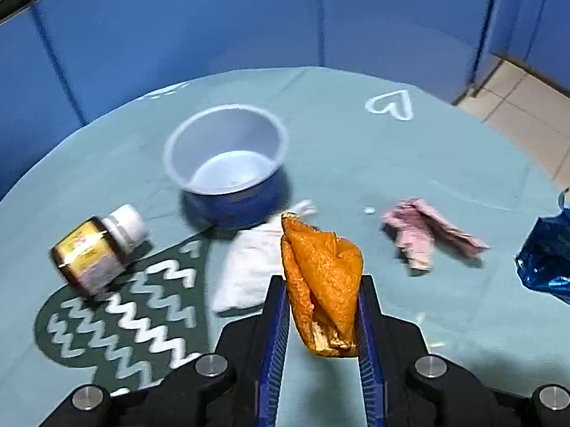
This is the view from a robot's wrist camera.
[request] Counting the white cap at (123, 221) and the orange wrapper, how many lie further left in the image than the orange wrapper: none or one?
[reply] one
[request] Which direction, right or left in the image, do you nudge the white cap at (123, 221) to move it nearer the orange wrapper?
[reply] right
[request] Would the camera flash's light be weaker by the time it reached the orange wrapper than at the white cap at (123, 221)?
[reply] no
